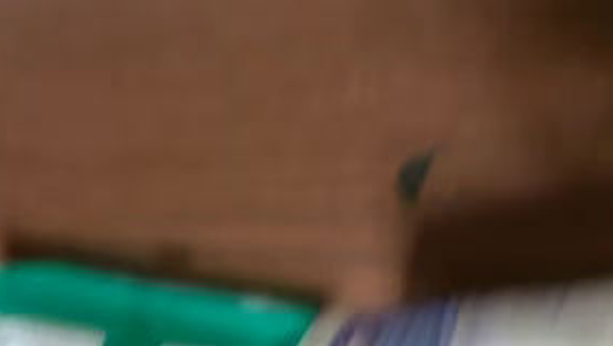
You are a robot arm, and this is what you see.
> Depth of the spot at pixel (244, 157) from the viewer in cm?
~24.9 cm
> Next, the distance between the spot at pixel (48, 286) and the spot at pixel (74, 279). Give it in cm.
~1.0 cm
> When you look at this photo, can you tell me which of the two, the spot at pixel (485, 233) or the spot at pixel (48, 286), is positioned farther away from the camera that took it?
The spot at pixel (48, 286)
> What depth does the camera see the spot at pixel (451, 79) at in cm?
~21.6 cm
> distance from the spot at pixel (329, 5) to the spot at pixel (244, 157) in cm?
~5.9 cm
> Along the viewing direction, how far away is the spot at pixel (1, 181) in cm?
~30.1 cm
